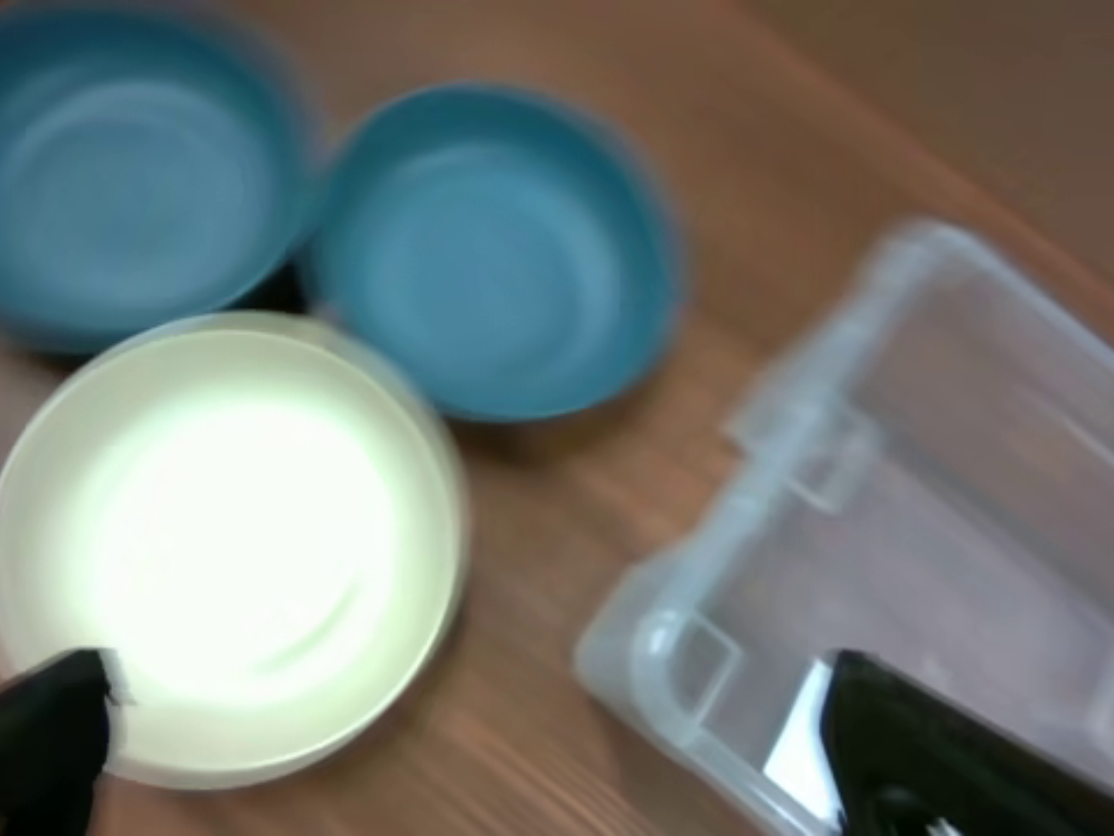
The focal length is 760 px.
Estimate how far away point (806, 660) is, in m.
0.414
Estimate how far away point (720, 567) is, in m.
0.280
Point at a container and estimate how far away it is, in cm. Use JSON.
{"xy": [959, 523], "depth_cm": 46.0}
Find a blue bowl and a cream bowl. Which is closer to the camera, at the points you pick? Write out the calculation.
Blue bowl: at (103, 138), depth: about 42.2 cm
Cream bowl: at (226, 537), depth: about 37.3 cm
Compare the depths: 37.3 < 42.2
Answer: cream bowl
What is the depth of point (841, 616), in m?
0.426
